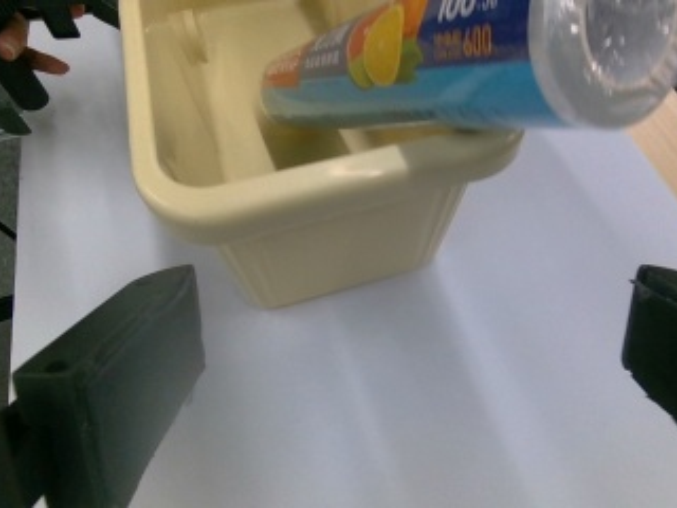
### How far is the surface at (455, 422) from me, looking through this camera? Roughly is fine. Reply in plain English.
The surface at (455, 422) lies at roughly 28 cm from the camera.

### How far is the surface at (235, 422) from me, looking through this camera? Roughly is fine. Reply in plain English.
The surface at (235, 422) lies at roughly 29 cm from the camera.

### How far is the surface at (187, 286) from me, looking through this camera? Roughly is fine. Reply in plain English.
The surface at (187, 286) lies at roughly 9 cm from the camera.

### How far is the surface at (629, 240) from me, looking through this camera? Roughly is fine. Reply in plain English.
The surface at (629, 240) lies at roughly 33 cm from the camera.

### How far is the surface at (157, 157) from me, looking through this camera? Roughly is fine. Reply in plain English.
The surface at (157, 157) lies at roughly 19 cm from the camera.

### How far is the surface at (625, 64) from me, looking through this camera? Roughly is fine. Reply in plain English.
The surface at (625, 64) lies at roughly 12 cm from the camera.

